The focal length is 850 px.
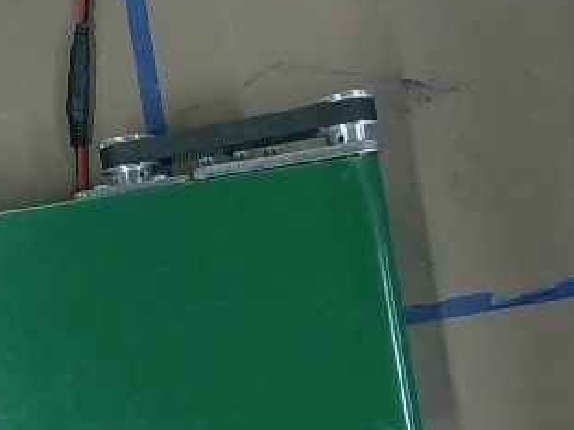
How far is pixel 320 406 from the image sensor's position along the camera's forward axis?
1.183 feet

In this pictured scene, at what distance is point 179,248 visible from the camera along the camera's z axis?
0.36 metres

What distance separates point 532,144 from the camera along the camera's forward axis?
1.496ft

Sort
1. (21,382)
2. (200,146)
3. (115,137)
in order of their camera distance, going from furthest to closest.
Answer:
(115,137) → (200,146) → (21,382)

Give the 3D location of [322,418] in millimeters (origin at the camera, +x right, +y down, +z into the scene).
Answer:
(15, 86, 360)

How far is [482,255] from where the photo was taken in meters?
0.45

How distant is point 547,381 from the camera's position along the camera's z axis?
0.45 meters

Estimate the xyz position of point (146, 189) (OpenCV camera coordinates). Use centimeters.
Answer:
(-5.9, -1.1, 35.8)

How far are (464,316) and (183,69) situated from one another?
0.19 meters

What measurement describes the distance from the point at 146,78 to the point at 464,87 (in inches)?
6.33

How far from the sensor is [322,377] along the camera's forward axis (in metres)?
0.36

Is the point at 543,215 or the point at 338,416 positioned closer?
the point at 338,416

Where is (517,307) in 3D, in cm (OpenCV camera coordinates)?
(11.7, 4.8, 44.8)

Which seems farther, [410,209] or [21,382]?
[410,209]

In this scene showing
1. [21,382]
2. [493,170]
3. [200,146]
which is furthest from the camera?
[493,170]

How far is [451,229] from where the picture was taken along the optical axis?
446mm

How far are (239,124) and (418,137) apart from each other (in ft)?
0.37

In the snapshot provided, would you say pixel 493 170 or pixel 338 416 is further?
pixel 493 170

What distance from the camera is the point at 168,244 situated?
358 mm

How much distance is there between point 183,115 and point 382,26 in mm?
111

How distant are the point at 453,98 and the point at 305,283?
0.473ft

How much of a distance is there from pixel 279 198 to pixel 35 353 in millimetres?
122

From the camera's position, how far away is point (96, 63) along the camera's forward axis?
0.42m
